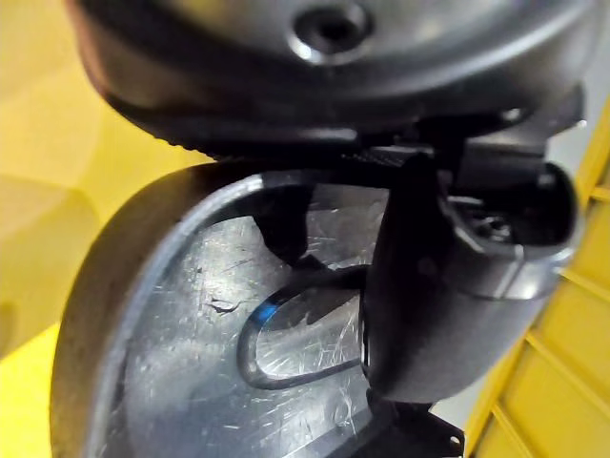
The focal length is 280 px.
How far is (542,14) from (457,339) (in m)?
0.06

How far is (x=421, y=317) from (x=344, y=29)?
54 millimetres

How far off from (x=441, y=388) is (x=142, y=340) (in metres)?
0.08

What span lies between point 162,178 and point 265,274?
41 millimetres

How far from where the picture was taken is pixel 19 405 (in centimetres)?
12.9

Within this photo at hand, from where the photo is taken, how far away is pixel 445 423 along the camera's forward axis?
16.7 centimetres

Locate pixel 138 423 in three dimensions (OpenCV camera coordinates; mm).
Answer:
(-50, 50, 80)

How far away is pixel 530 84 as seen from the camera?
0.136 ft

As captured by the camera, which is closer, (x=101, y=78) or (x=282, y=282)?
(x=101, y=78)

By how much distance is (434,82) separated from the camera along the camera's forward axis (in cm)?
4.1

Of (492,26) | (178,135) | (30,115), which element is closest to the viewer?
(492,26)

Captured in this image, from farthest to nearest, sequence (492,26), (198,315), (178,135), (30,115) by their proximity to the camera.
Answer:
(30,115) → (198,315) → (178,135) → (492,26)

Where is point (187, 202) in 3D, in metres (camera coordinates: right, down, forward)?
(-0.029, -0.009, 0.063)

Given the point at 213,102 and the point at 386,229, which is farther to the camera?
the point at 386,229

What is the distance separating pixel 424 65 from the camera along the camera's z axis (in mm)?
39

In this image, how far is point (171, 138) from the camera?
6.0 cm

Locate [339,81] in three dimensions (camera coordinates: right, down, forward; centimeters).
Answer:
(0.3, -2.4, 4.2)

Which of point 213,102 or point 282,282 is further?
point 282,282

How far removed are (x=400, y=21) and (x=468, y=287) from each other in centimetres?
4.3

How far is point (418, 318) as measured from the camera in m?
0.06

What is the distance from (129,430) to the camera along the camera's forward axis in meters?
0.08

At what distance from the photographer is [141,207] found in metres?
0.07

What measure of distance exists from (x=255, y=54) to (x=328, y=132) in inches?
0.68
